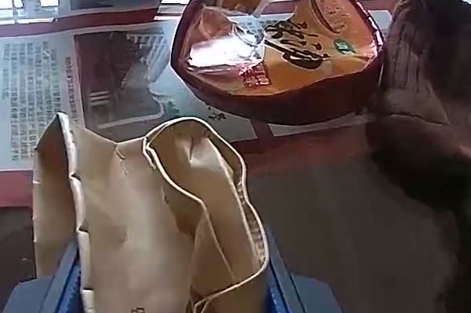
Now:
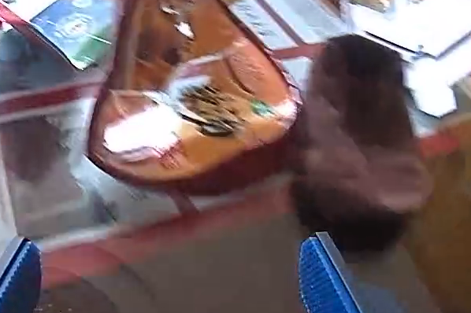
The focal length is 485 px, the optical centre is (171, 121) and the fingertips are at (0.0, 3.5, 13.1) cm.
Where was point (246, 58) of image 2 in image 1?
[331, 0]
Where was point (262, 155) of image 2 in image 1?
[343, 91]
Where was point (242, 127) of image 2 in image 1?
[326, 61]
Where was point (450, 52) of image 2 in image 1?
out of view
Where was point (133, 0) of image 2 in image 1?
out of view
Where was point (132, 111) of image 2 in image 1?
[216, 35]
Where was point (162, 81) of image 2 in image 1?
[253, 4]
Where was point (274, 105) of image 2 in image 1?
[357, 46]
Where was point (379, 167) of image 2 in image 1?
[456, 118]
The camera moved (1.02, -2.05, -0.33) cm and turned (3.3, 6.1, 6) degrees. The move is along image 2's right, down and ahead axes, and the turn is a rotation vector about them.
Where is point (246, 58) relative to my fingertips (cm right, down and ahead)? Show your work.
In image 1: (331, 0)
Lens distortion: too large to triangulate
Depth ≈ 22.4 cm
Right of the camera = (x − centre x) × depth / focal length = (246 − 171) × 22.4 / 485 = 3.5 cm
Down from the camera = (y − centre y) × depth / focal length = (58 − 121) × 22.4 / 485 = -2.9 cm
Offset = (right, down, depth) − fingertips = (3.5, -2.9, 22.4) − (0.0, 3.5, 13.1) = (3.5, -6.4, 9.3) cm
Between the fingers? no
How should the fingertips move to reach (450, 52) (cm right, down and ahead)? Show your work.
In image 1: out of view, so can't triangulate
Depth ≈ 23.6 cm
Right of the camera ≈ 15.5 cm
Down from the camera ≈ -3.8 cm
Offset = (right, down, depth) − fingertips = (15.5, -3.8, 23.6) − (0.0, 3.5, 13.1) = (15.5, -7.3, 10.5) cm
Between the fingers? no
